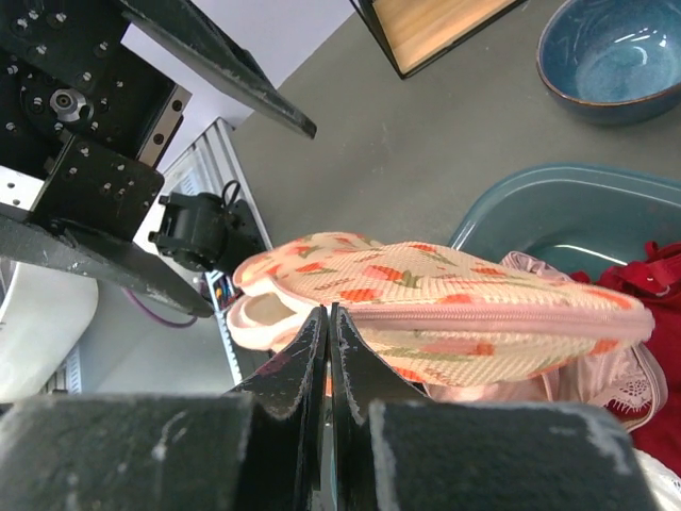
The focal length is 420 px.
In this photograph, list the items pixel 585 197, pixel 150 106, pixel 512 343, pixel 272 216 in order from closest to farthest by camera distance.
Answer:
pixel 512 343 → pixel 150 106 → pixel 585 197 → pixel 272 216

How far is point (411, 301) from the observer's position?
15.9 cm

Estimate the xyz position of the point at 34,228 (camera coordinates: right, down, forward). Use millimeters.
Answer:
(-124, -12, 167)

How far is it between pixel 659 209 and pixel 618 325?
7.65 inches

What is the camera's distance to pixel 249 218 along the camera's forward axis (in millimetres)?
623

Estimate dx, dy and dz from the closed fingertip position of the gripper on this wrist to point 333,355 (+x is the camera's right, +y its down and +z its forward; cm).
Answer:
(0.2, 0.3, -4.8)

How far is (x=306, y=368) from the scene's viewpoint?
89 mm

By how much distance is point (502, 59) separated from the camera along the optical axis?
48.1 cm

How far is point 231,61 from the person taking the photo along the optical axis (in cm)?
16.3

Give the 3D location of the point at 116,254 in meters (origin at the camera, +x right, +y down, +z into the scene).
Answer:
(-0.098, -0.002, 0.181)

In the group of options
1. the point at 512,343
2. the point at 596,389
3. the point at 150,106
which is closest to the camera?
the point at 512,343

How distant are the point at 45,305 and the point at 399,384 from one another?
779mm

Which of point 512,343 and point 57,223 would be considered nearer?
point 512,343

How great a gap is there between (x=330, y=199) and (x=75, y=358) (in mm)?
587

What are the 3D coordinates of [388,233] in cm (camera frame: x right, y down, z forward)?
(5.7, -3.0, 49.3)

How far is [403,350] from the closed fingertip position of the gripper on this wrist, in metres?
0.035

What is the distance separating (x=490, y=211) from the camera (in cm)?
36.2

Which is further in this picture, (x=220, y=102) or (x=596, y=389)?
(x=220, y=102)

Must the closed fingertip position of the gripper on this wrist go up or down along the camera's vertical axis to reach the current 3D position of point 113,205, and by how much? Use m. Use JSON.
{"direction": "up", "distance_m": 0.047}

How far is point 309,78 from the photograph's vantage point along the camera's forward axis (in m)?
0.658

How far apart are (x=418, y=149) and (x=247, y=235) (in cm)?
26.1

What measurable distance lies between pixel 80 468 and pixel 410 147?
519 millimetres

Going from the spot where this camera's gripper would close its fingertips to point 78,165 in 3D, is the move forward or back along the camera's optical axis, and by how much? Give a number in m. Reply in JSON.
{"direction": "forward", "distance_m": 0.041}

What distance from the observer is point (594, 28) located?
1.309 feet

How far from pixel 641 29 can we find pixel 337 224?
1.199 ft

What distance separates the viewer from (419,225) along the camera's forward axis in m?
0.475

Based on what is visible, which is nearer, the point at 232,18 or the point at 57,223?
the point at 57,223
